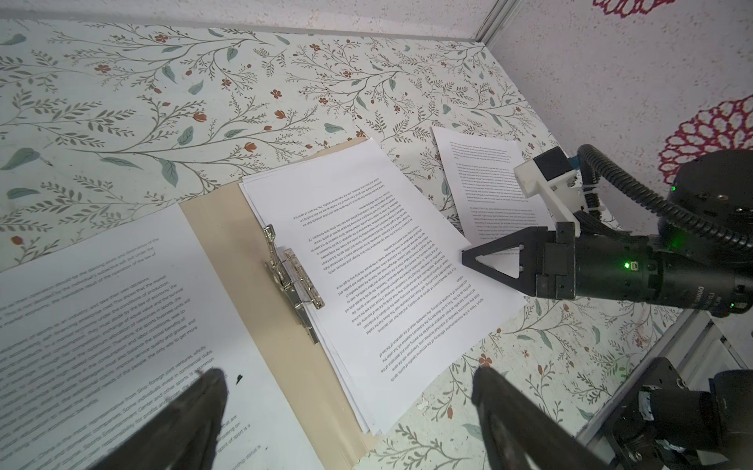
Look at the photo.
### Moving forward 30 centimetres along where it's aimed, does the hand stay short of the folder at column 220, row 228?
No.

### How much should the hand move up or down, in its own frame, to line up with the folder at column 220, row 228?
Down by 4.0 centimetres.

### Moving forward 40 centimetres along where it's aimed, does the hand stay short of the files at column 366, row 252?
No.

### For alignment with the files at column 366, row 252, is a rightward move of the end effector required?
Yes.

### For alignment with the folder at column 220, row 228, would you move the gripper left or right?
left

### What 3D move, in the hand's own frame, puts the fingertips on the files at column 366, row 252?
Right by 2.0 centimetres, then down by 8.4 centimetres, then forward by 23.2 centimetres.

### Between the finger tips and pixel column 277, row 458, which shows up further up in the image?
The finger tips.

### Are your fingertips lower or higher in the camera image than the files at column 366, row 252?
Lower.

